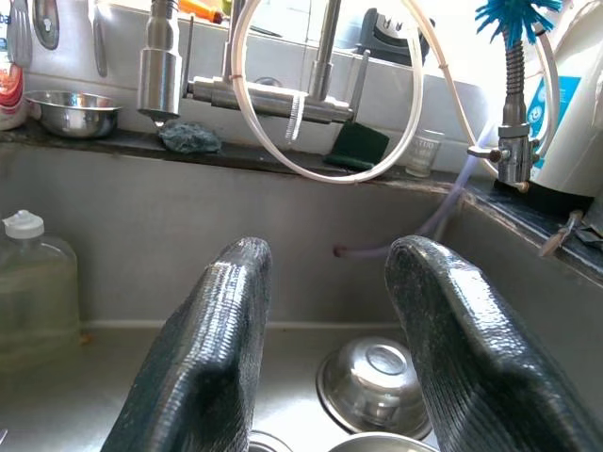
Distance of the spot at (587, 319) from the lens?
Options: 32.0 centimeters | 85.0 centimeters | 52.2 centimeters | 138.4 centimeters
32.0 centimeters
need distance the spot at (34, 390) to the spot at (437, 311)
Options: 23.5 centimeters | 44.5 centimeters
44.5 centimeters
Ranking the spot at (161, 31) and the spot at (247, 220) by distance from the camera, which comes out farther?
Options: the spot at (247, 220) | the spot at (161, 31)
the spot at (247, 220)
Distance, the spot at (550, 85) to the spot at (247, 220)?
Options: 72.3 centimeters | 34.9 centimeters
34.9 centimeters
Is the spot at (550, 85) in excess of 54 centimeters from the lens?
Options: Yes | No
No
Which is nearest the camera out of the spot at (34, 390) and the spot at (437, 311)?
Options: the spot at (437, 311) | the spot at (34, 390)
the spot at (437, 311)
